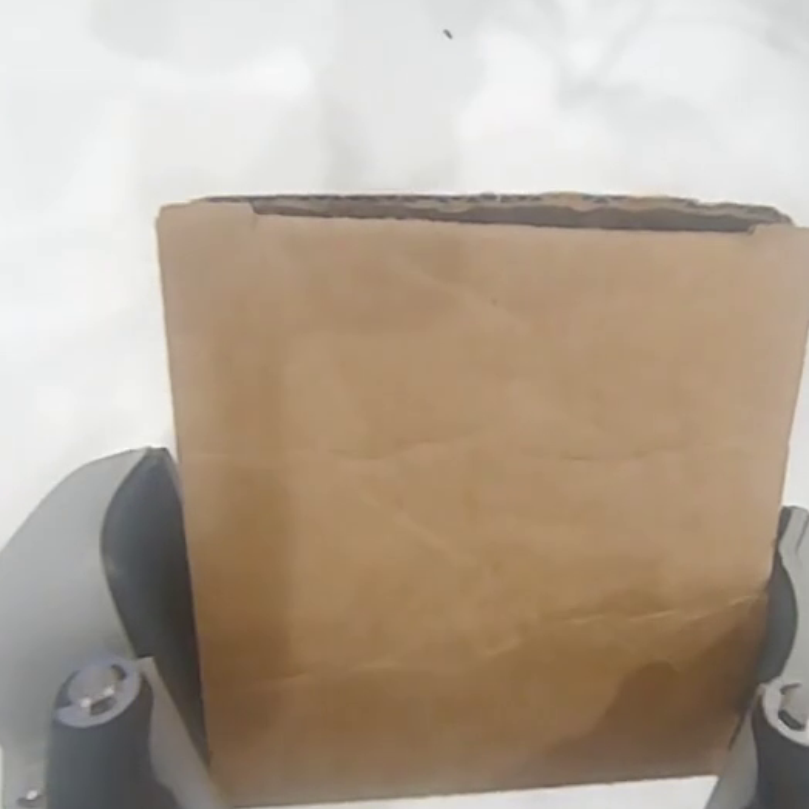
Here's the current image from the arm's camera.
The true width of the carton is 7.7cm.
Seen from the camera, the carton lies at a depth of 9.3cm.
